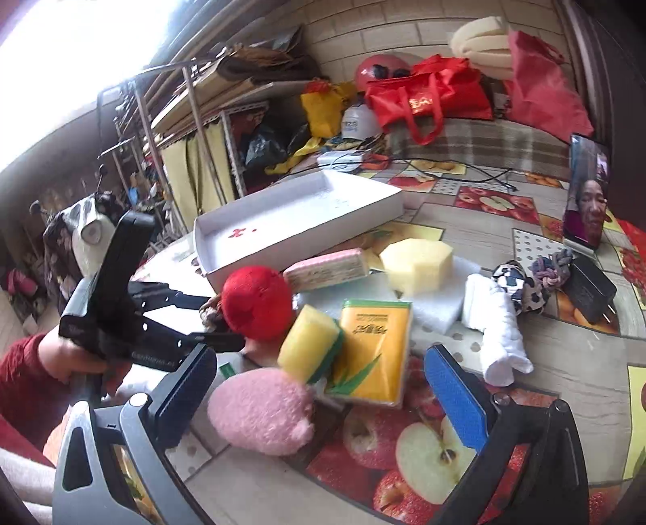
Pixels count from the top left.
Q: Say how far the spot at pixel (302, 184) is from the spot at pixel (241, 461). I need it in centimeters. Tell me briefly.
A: Roughly 50.6 centimeters.
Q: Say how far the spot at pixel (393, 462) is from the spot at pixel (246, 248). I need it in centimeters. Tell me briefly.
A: Roughly 33.8 centimeters.
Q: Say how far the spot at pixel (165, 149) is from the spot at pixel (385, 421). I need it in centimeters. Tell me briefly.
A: Roughly 211.0 centimeters.
